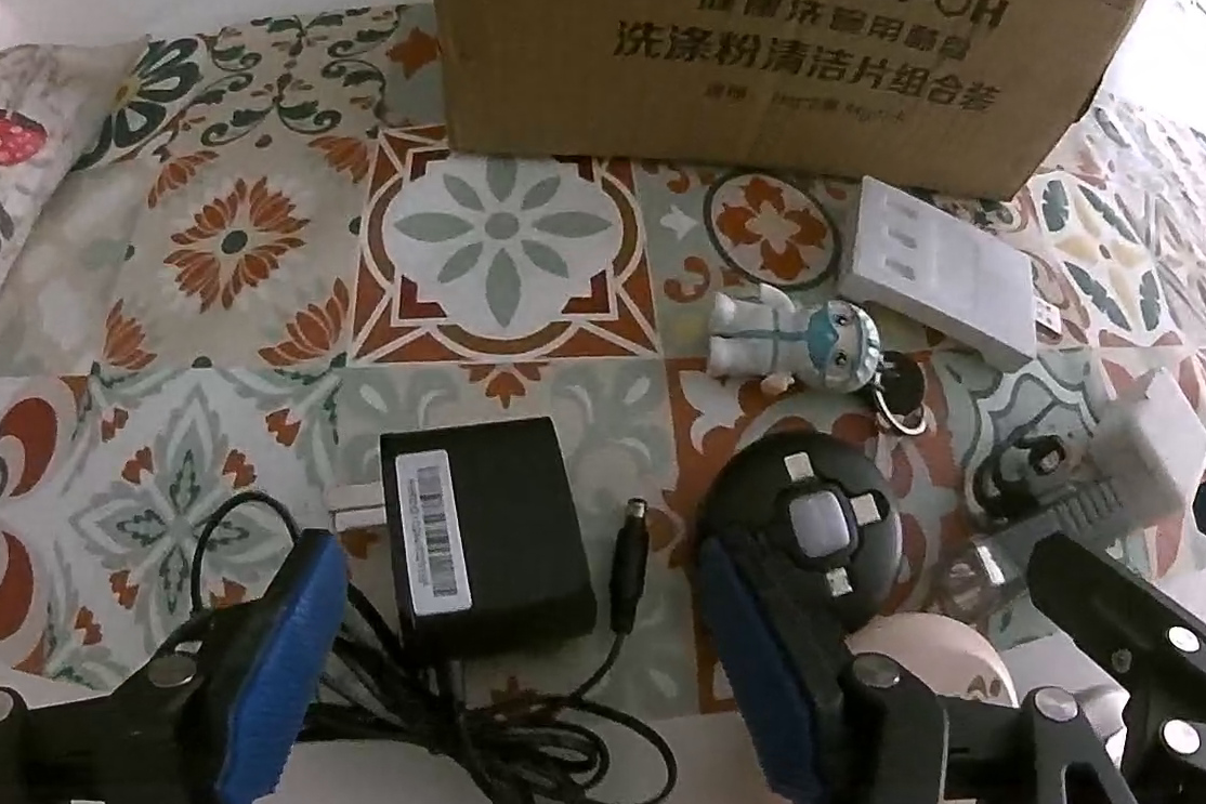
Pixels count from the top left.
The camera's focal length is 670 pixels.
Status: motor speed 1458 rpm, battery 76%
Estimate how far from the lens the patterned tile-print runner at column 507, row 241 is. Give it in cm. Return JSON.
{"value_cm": 21.0}
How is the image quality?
Slightly soft and grainy, with dim indoor light
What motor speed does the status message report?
1458 rpm
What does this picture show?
It shows a gripper above a patterned cloth scattered with a power adapter, a toy keychain and other small items, with a cardboard box behind them.
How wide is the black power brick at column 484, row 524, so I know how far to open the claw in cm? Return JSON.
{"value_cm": 4.1}
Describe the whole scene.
A gripper with blue pads reaches over a surface covered in a colourful tile-print cloth. On it are a black power adapter with a bundled cable, a round black object with connector tips, a small white and blue figure on a key ring, a white box-like item and a few other small objects. A cardboard box with Chinese writing stands at the back.
